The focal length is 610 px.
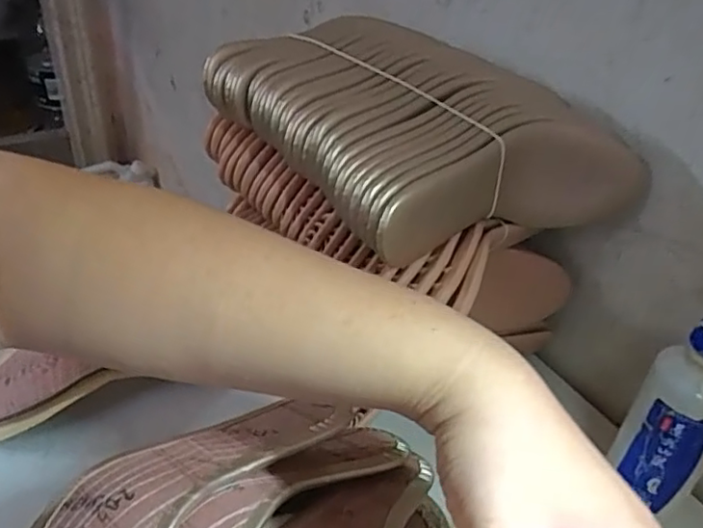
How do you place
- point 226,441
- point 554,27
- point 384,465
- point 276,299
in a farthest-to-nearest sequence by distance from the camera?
1. point 554,27
2. point 384,465
3. point 226,441
4. point 276,299

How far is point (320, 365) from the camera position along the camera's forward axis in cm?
23.9

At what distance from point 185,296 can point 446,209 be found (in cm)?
18.4

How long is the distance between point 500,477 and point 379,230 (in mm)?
170

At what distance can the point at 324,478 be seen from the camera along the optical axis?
343 mm

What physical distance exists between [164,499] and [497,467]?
166mm

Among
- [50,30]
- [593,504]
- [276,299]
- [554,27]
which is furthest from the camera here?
[50,30]

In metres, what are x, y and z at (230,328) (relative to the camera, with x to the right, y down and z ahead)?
(-0.049, 0.026, 0.246)

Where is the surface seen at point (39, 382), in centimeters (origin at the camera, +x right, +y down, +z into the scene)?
(-25.1, 9.6, 48.3)

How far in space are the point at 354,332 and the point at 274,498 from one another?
0.124 metres

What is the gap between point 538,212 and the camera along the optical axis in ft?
1.442

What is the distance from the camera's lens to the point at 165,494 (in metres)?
0.286

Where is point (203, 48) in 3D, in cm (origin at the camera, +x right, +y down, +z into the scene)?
(-29.1, -42.2, 120.9)

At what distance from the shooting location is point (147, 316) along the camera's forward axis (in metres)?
0.251

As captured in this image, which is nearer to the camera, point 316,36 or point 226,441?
point 226,441

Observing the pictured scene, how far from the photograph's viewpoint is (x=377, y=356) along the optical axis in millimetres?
230

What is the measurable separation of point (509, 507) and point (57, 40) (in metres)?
1.909

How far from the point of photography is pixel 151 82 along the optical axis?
1.501m

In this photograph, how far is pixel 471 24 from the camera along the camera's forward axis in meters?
0.567

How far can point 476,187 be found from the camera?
38.4cm

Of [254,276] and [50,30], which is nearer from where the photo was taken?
[254,276]

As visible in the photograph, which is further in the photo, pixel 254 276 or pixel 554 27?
pixel 554 27

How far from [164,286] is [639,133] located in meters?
0.349
